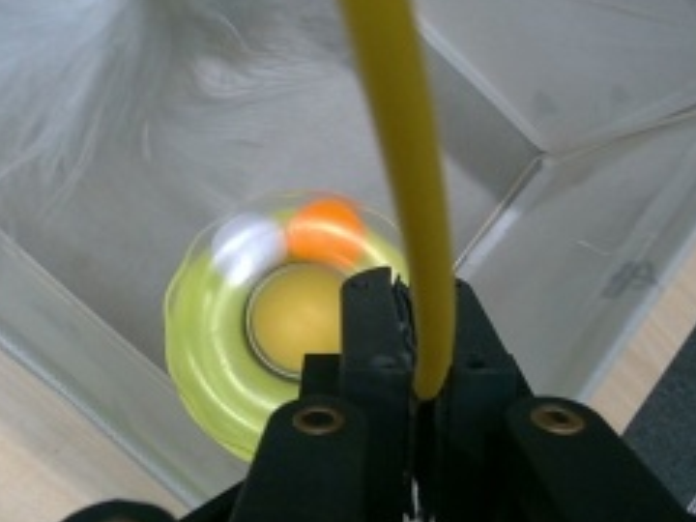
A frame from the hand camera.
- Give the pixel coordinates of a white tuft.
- (42,71)
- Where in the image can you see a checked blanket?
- can't see any checked blanket
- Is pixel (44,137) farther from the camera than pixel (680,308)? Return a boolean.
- false
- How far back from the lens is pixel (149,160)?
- 37.7 cm
